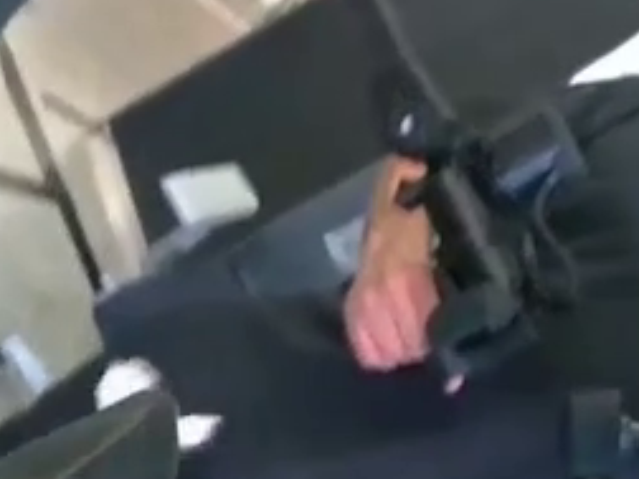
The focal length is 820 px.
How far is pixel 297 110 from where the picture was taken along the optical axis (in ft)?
7.59

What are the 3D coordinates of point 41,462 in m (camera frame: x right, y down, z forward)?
(-0.027, 0.022, 0.083)

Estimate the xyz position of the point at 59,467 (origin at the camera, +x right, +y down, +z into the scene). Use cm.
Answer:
(-2.5, 2.2, 8.1)

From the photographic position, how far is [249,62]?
8.318 feet

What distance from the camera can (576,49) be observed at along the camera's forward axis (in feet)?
6.57

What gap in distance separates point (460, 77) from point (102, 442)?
6.886ft

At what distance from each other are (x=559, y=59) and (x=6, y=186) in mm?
1441

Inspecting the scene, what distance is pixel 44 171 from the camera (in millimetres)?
2395

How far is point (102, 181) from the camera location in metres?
2.62

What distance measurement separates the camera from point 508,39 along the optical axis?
2108mm

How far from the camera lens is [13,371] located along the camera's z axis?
1.82m

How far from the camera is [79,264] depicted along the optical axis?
227.3 cm

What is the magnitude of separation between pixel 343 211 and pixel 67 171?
1023 mm

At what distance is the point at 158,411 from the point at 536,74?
203.0cm

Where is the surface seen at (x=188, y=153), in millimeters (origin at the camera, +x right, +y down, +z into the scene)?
(-377, -250, 2493)

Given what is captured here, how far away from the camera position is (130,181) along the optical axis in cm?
259.3
